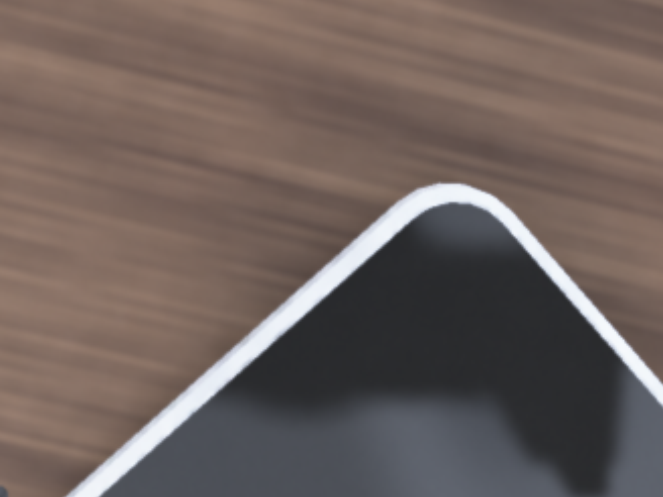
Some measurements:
Question: In this picture, how far from the camera is pixel (201, 164)?
(A) 14.1 cm
(B) 9.9 cm
(C) 20.1 cm
Answer: A

Question: Pixel (318, 413) — depth?
(A) 7.9 cm
(B) 13.9 cm
(C) 24.5 cm
Answer: B

Question: What's the spatial distance between pixel (176, 49) and pixel (146, 340)?
(A) 4.1 cm
(B) 2.3 cm
(C) 0.7 cm
(D) 1.2 cm
Answer: A

Question: Give the depth of pixel (15, 487) relative to the camera.
(A) 6.3 cm
(B) 14.6 cm
(C) 9.6 cm
Answer: B

Question: Depth to pixel (71, 350), please.
(A) 23.5 cm
(B) 38.5 cm
(C) 14.4 cm
Answer: C

